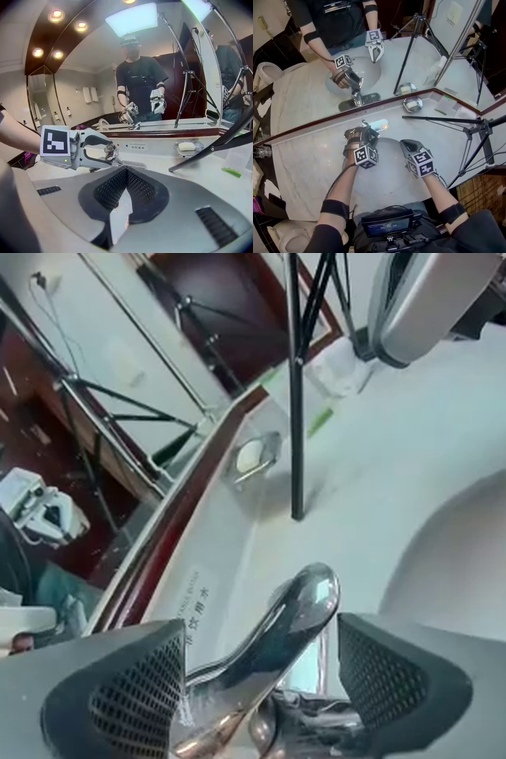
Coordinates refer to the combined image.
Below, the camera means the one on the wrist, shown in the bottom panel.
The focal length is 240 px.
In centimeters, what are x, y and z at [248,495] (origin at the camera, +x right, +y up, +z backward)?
(-0.6, 1.6, -37.2)

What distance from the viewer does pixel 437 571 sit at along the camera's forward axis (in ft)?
0.557

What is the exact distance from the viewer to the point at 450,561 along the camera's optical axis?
0.167m

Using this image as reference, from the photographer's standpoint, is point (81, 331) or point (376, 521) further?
point (81, 331)

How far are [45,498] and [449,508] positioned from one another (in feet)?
1.996

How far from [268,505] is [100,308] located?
846 mm

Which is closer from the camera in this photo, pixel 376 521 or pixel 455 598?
pixel 455 598

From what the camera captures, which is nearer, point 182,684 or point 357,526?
point 182,684

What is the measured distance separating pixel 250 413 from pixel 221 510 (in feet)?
0.769

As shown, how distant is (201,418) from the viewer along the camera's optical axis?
787 millimetres

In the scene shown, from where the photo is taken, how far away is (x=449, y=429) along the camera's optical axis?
0.255 m

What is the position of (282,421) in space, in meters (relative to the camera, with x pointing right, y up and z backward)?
(0.059, 0.168, -0.463)

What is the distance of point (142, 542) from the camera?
220 mm

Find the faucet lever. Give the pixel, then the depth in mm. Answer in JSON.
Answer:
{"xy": [270, 645], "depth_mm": 96}

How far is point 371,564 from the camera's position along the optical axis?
21.3cm

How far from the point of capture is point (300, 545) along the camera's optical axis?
0.286m

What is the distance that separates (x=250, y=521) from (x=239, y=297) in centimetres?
63.3

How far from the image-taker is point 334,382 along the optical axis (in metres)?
0.487
